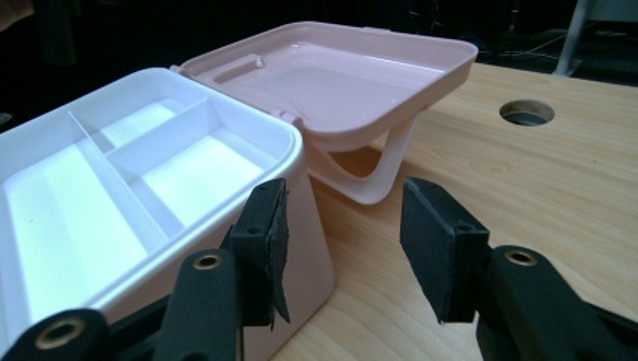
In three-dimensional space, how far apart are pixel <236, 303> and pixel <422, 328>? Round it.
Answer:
19 cm
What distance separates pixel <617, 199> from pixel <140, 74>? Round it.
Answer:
39 cm
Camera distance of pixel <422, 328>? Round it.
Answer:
21 cm
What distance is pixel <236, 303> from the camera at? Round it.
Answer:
6 cm
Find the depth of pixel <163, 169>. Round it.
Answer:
21 cm
